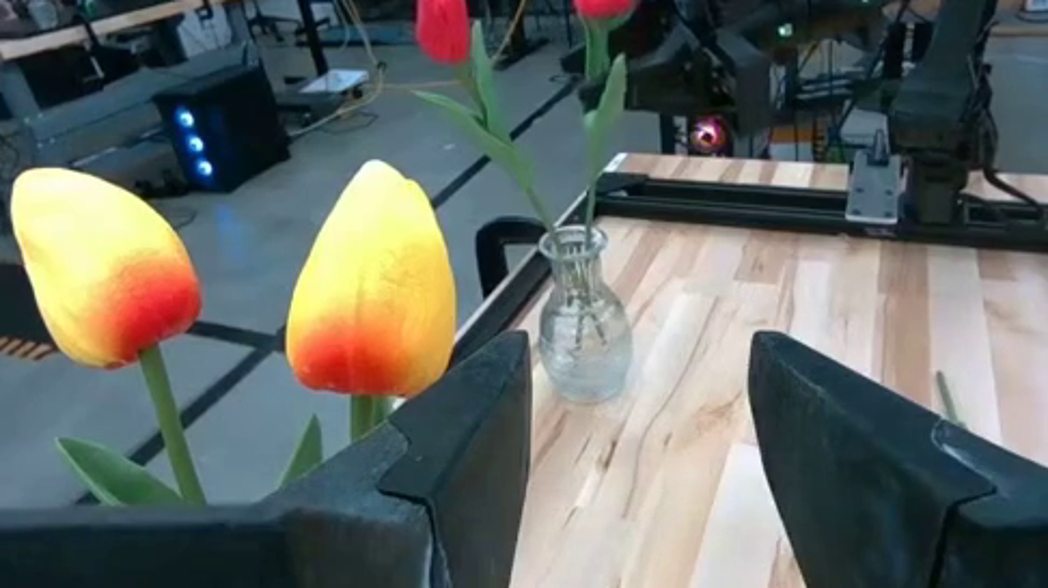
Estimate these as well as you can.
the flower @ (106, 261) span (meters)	0.04
